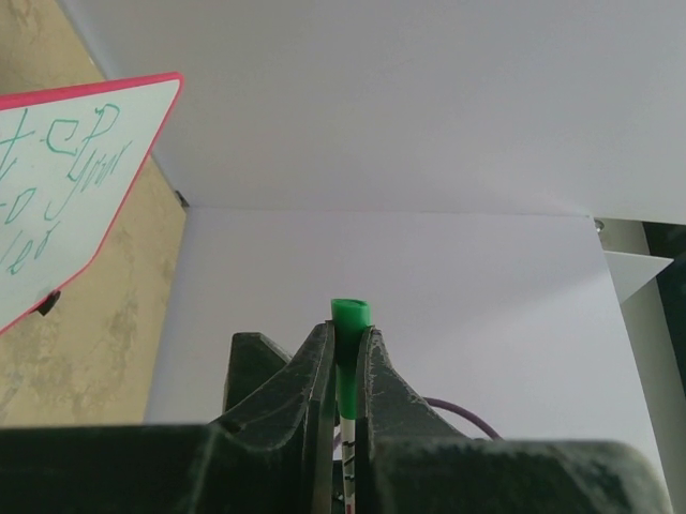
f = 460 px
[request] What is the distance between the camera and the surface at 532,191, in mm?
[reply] 915mm.
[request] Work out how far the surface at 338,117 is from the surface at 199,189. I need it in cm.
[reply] 37.3cm.
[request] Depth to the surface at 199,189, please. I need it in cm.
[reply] 98.2cm.
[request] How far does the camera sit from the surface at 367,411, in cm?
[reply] 8.1cm.
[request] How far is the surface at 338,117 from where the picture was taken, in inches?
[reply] 30.1in.
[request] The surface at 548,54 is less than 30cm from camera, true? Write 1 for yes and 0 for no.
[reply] 0
